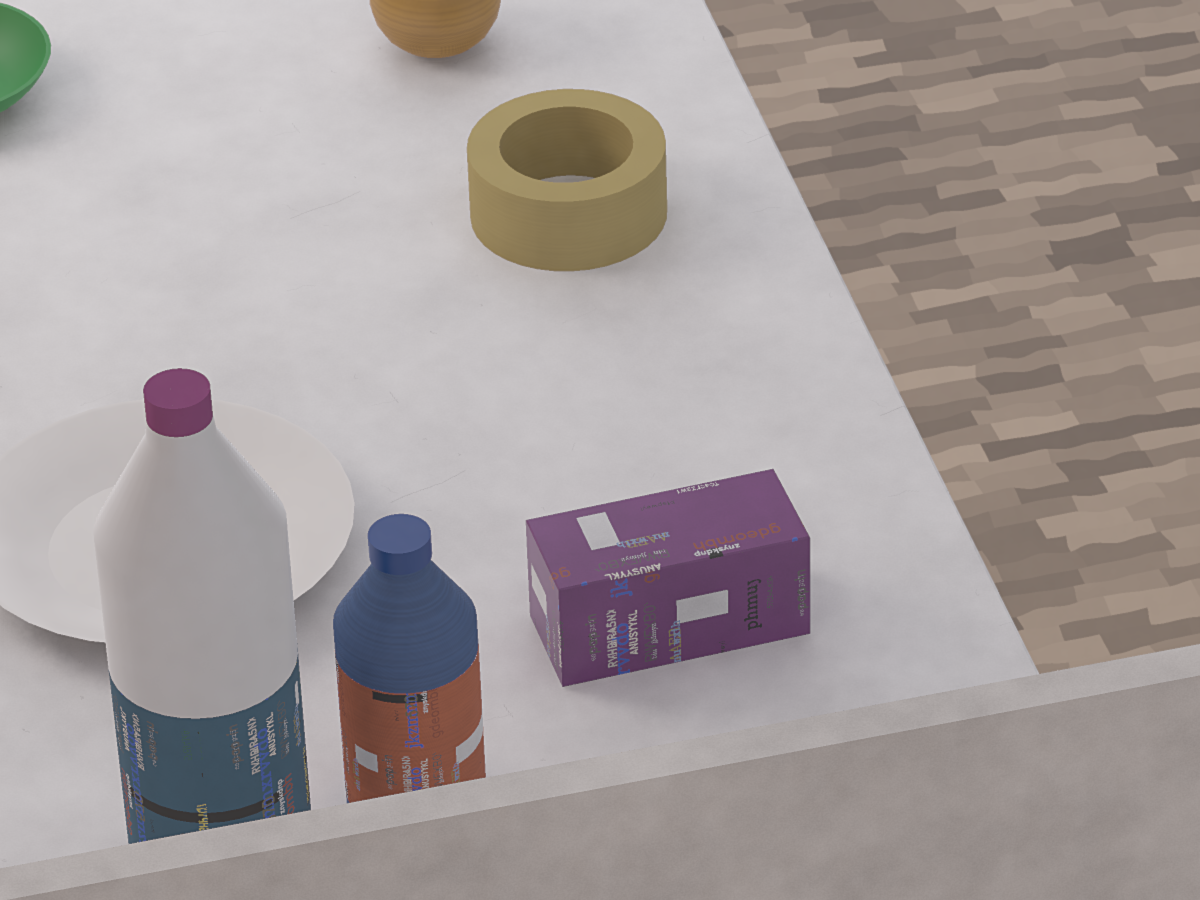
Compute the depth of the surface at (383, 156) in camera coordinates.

about 2.92 m

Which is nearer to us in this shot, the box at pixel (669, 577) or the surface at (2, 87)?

the box at pixel (669, 577)

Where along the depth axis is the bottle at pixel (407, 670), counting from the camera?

about 2.38 m

